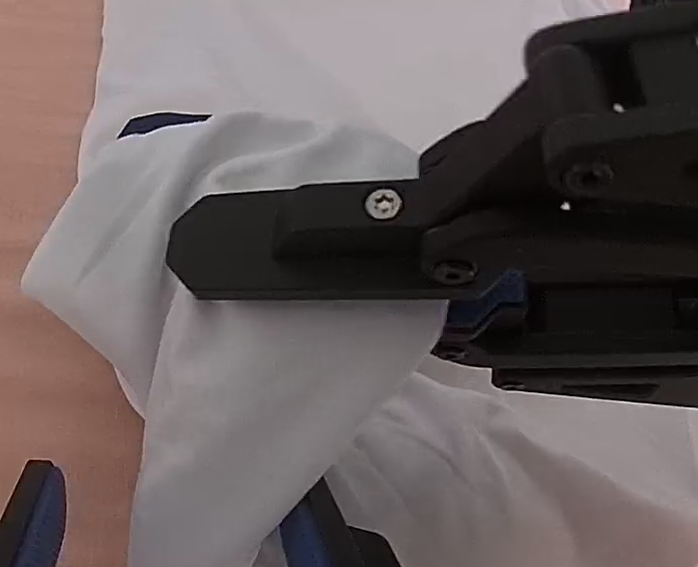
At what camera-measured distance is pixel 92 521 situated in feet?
0.431

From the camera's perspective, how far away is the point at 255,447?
101 mm

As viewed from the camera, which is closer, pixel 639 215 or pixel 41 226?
pixel 639 215

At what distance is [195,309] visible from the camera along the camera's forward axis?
4.17 inches

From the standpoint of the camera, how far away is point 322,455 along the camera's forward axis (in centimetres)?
10.2

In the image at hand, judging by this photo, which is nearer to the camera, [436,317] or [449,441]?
[436,317]

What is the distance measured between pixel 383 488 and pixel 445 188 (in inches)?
3.90

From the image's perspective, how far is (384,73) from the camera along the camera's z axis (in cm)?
25.6

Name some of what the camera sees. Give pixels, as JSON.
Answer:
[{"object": "navy band", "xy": [164, 122]}]

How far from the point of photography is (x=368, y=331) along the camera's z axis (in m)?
0.104

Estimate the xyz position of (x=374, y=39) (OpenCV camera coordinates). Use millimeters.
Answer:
(16, -109, 268)

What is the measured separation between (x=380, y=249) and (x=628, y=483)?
0.159 metres

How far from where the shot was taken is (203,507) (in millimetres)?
100

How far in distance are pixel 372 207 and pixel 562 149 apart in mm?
32

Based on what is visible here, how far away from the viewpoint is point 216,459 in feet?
0.330

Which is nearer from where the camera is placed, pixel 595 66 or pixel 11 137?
pixel 595 66

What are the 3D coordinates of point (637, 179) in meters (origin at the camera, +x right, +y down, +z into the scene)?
(0.037, -0.013, 0.071)

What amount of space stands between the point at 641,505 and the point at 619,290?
0.427 feet
